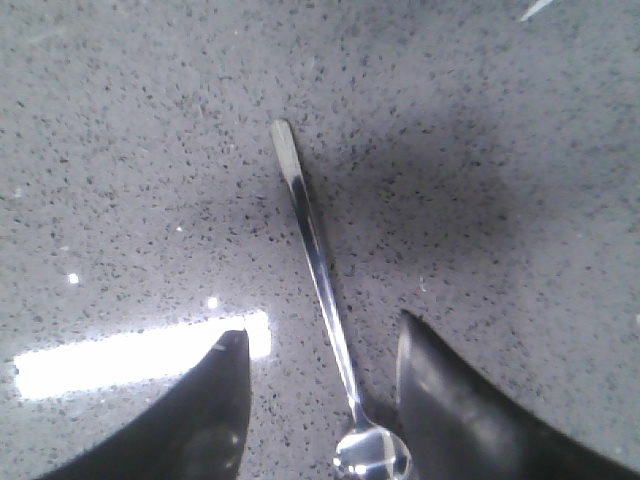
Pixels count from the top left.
The spoon at column 324, row 290 is at a depth of 0.227 meters.
